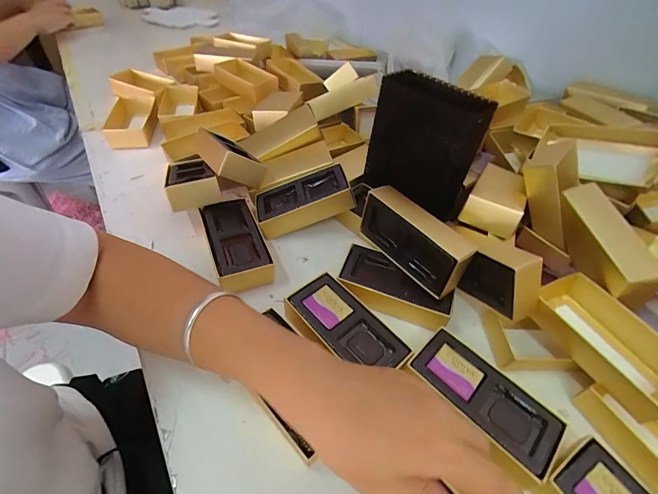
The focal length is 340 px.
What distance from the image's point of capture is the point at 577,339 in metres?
0.284

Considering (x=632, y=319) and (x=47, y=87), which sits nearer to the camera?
(x=632, y=319)

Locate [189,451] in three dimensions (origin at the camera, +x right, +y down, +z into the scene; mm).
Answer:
(-105, 154, 253)

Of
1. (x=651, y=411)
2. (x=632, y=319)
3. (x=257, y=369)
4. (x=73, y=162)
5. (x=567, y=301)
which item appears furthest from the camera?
(x=73, y=162)

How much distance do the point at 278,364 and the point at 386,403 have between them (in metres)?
0.070

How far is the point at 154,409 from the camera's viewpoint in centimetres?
27.1

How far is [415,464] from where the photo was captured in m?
0.179

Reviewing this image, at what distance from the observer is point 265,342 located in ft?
0.723

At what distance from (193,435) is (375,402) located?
15.7cm

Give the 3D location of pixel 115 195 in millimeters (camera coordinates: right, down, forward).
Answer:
(-282, -68, 443)

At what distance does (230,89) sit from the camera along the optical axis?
2.036ft

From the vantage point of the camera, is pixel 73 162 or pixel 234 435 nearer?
pixel 234 435

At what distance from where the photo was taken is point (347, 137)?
0.559 m

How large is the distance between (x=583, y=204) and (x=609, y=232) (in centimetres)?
3.7

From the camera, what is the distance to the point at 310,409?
19.8 centimetres

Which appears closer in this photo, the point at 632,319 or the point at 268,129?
the point at 632,319

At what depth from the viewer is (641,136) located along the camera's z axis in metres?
0.352

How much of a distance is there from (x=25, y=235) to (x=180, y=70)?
60.0 cm

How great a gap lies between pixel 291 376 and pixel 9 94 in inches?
45.27

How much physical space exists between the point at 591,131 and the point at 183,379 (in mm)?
501

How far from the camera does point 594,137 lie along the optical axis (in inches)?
15.33

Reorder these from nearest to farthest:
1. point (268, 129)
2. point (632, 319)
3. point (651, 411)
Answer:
point (651, 411), point (632, 319), point (268, 129)

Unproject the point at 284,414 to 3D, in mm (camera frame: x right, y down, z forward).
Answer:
(-26, 99, 198)
